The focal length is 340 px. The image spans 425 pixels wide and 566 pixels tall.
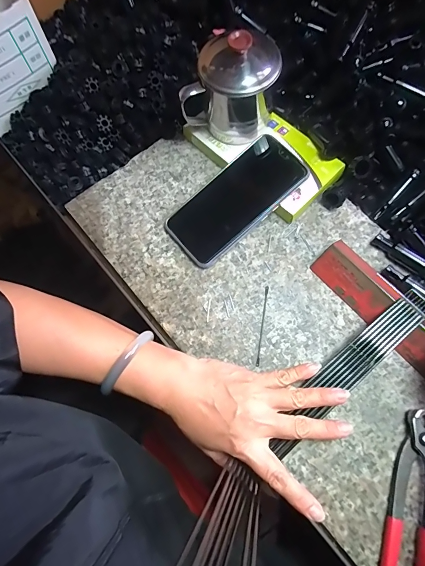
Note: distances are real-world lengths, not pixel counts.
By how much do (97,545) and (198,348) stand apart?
6.88 inches

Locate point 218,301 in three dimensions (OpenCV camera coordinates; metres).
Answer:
(0.007, 0.020, 0.366)

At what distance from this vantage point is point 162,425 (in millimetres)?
475

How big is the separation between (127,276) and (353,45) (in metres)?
0.35

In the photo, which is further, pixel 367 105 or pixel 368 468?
pixel 367 105

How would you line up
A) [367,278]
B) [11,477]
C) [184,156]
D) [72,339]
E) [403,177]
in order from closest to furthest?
1. [11,477]
2. [72,339]
3. [367,278]
4. [403,177]
5. [184,156]

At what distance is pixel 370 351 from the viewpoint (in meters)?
0.33

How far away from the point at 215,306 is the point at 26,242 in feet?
3.25

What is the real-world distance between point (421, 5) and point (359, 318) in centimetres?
33.9

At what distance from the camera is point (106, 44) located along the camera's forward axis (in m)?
0.41

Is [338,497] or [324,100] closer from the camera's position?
[338,497]

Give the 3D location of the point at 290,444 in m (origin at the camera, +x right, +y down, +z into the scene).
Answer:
(0.071, 0.148, 0.316)

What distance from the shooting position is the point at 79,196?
16.27 inches

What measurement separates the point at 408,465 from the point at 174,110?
1.485 ft

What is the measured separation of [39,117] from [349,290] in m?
0.42

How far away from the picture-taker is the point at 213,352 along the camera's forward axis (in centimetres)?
35.0

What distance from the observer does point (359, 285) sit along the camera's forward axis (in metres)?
0.35

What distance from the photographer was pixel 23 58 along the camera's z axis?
39.8 cm

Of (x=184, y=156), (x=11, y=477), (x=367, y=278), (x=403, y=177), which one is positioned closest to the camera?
(x=11, y=477)

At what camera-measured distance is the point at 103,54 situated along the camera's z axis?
1.366 ft

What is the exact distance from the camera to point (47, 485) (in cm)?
24.8

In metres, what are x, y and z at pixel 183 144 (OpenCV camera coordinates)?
(-0.037, -0.175, 0.434)

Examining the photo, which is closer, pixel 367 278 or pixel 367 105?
pixel 367 278
